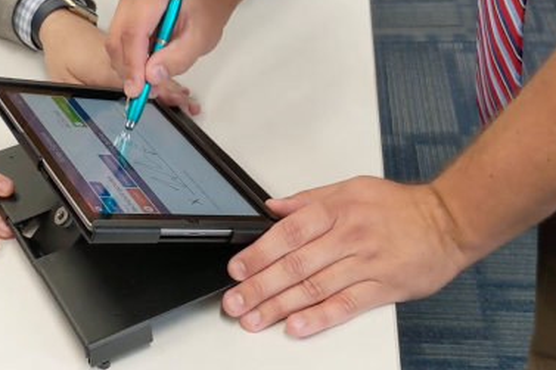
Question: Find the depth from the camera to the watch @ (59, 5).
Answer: 1.066 meters.

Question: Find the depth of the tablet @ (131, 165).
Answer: 0.822 meters.

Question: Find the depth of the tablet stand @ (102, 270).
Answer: 0.792 meters.

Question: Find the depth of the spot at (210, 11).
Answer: 0.950 meters.

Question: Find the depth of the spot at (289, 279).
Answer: 0.791 meters.

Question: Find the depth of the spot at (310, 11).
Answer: 1.086 meters.

